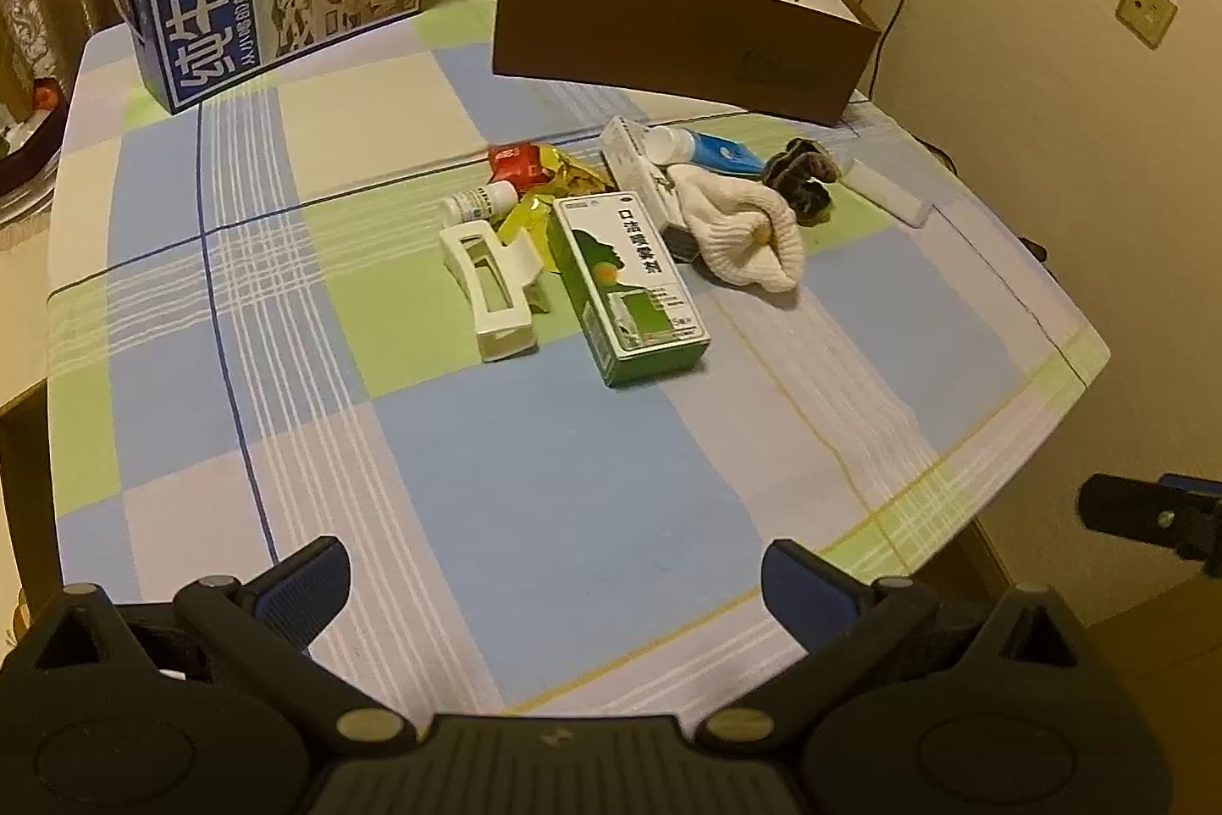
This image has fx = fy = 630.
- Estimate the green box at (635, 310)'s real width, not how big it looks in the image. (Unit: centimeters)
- 6.3 centimeters
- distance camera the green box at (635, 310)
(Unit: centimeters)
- 33.6 centimeters
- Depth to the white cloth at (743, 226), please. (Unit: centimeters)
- 36.4 centimeters
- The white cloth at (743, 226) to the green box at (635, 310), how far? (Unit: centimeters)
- 9.5 centimeters
